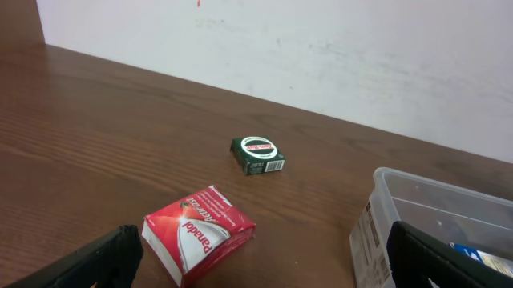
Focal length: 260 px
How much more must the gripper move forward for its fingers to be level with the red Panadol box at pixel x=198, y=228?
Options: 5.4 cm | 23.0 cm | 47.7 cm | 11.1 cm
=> 11.1 cm
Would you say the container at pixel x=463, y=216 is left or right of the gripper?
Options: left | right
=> right
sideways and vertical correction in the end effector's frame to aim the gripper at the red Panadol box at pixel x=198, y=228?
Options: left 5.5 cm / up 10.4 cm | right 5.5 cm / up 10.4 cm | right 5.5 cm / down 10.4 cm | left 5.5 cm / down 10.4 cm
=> left 5.5 cm / down 10.4 cm
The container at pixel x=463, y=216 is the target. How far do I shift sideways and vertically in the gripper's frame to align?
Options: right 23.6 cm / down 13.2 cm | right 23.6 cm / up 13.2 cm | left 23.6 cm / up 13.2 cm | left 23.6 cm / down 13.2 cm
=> right 23.6 cm / down 13.2 cm
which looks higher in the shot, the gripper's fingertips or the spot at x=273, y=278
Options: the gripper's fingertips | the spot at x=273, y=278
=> the gripper's fingertips
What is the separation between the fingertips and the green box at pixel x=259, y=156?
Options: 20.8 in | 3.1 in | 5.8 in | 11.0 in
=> 11.0 in
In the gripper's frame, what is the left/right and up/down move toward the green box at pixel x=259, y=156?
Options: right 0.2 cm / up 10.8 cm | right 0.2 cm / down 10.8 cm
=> right 0.2 cm / down 10.8 cm
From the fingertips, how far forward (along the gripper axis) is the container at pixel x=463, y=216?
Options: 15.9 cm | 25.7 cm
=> 15.9 cm
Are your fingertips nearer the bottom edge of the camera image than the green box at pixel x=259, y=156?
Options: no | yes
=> yes
